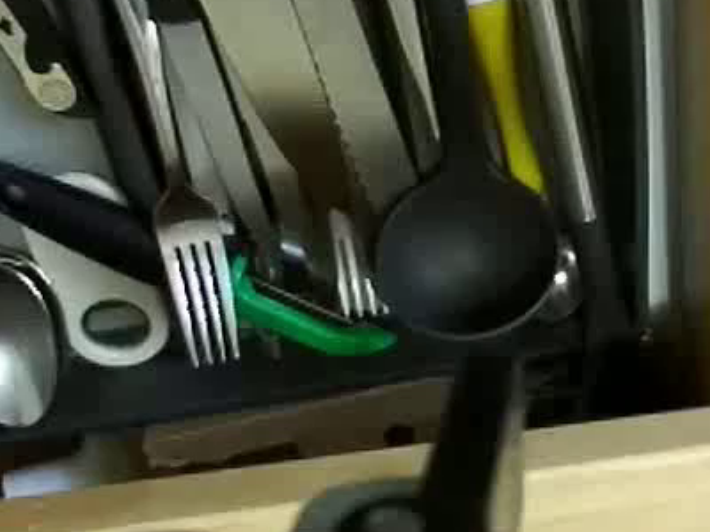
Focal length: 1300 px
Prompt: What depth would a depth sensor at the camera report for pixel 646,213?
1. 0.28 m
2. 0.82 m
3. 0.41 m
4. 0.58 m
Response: 4

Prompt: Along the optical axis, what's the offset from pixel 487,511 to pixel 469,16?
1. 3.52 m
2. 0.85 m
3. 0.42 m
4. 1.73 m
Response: 3

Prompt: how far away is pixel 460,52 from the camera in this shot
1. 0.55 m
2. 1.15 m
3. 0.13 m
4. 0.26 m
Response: 1

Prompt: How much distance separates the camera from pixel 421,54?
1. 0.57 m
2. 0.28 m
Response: 1

